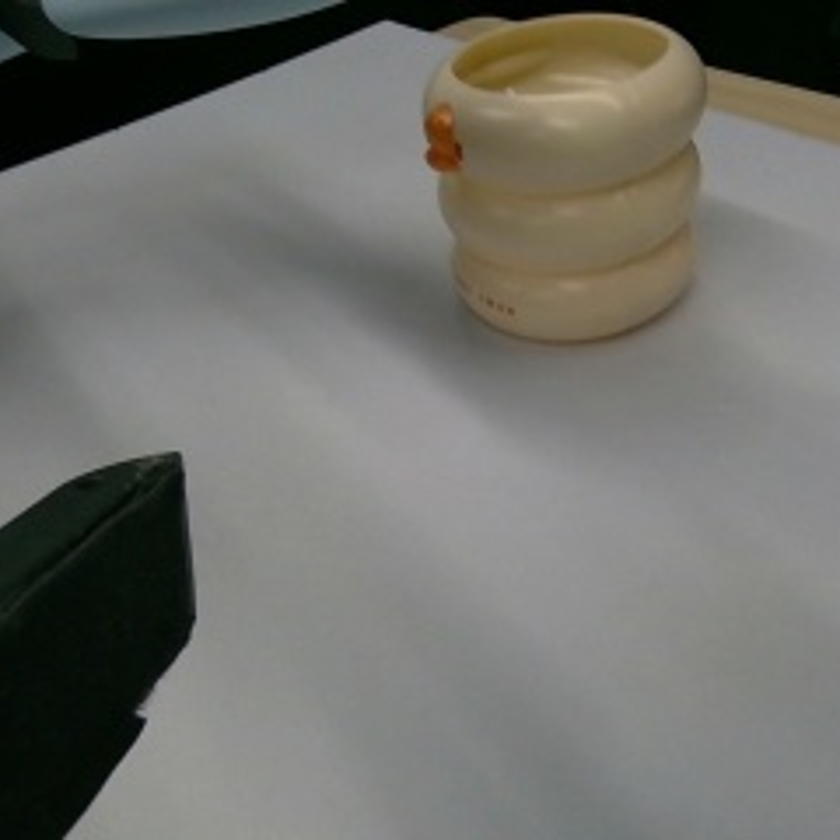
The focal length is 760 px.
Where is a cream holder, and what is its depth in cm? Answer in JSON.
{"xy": [565, 99], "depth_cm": 24.1}
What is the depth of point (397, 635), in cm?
22.4
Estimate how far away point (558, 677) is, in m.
0.207
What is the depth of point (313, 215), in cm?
41.7
